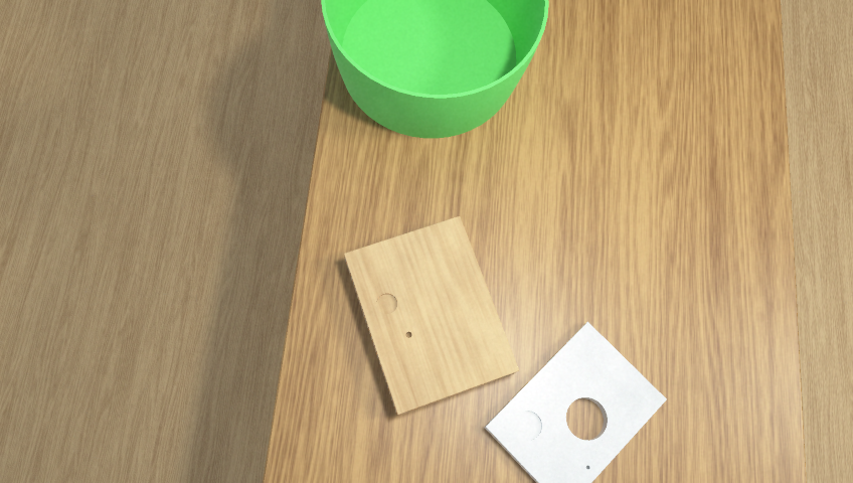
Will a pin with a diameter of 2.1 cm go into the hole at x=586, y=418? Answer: Yes.
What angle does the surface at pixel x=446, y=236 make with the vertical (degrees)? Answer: 90°.
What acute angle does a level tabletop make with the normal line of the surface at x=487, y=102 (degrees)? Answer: 4°.
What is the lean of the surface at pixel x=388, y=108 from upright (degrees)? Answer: 5°.
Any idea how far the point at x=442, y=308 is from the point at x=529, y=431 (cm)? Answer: 16.1 cm.
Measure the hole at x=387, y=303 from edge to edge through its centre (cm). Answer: 2.3 cm.
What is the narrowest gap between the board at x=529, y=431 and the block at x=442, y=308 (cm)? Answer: 1.7 cm.
